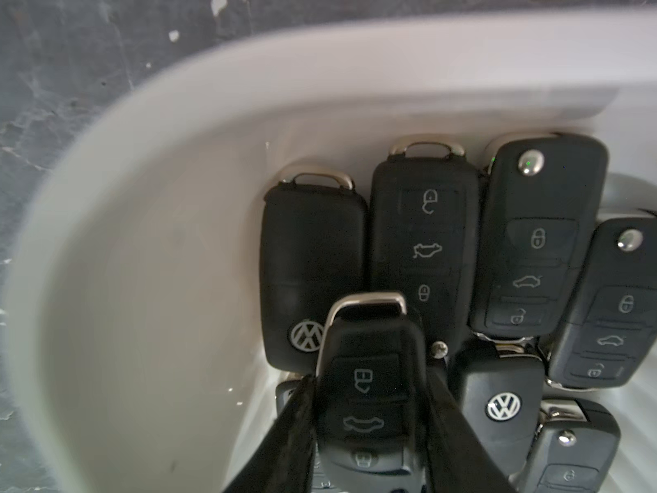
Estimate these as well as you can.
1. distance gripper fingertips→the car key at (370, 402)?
roughly 2.4 centimeters
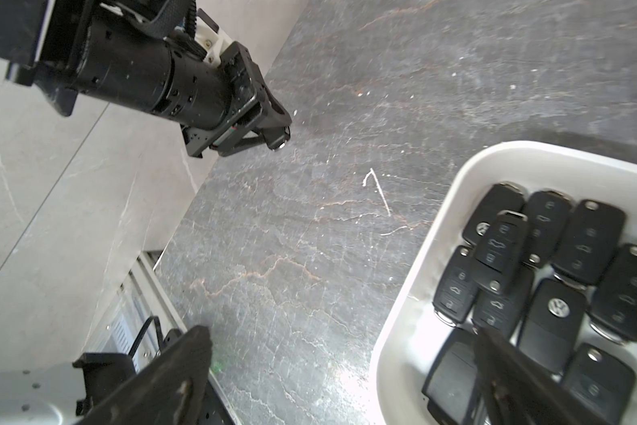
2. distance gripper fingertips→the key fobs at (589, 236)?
roughly 23.3 centimeters
